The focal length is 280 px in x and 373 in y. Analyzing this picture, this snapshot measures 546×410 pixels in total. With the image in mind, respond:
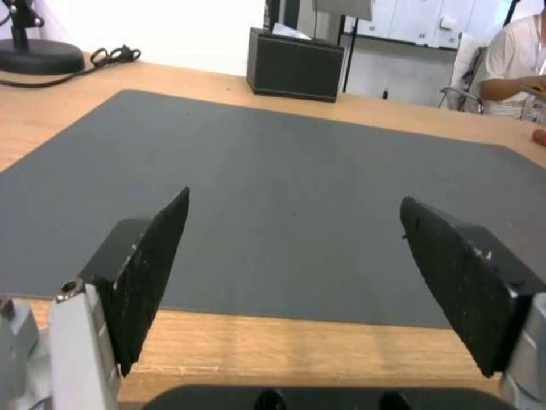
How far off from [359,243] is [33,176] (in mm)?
322

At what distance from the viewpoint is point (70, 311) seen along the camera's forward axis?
6.9 centimetres

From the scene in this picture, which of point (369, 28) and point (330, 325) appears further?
point (369, 28)

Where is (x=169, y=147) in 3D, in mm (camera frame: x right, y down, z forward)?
(-131, -59, 356)

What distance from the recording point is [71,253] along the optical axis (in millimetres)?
208

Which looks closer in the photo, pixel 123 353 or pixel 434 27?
pixel 123 353

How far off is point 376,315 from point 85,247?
0.228 metres

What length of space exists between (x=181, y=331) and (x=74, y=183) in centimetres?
18.3

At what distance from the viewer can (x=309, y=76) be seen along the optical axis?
2.027 feet

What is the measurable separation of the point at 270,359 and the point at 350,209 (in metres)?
0.177

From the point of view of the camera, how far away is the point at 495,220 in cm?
34.2

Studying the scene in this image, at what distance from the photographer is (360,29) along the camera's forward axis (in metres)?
2.644

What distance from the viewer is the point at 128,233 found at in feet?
0.302

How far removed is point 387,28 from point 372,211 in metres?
2.877

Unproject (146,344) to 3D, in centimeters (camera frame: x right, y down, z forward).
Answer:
(-7.6, 6.3, 16.8)

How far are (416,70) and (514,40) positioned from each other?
4.440 ft

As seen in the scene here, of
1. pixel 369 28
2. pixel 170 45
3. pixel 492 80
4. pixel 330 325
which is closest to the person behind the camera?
pixel 330 325

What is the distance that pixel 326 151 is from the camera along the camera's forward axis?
41.9 centimetres

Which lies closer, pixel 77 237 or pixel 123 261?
pixel 123 261

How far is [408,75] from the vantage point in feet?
9.828

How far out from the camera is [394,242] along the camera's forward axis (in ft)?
0.910

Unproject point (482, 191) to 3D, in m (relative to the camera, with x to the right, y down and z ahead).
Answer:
(0.311, -0.019, 0.402)

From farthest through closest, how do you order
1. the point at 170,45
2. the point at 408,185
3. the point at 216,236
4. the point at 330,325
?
the point at 170,45, the point at 408,185, the point at 216,236, the point at 330,325
